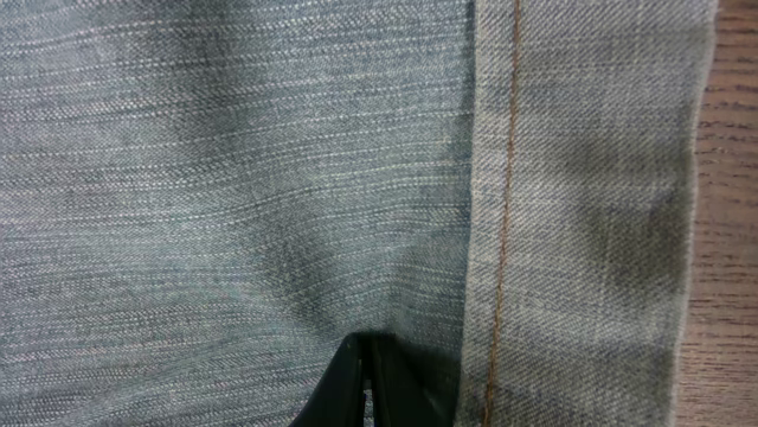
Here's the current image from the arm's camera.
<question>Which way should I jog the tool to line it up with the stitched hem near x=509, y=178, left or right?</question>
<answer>right</answer>
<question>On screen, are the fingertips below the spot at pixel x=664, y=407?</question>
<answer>no</answer>
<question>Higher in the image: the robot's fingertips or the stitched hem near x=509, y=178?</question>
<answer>the stitched hem near x=509, y=178</answer>
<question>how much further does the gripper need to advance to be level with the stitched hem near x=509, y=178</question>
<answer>0.3 inches</answer>
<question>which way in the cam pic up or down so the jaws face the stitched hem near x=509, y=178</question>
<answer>up</answer>
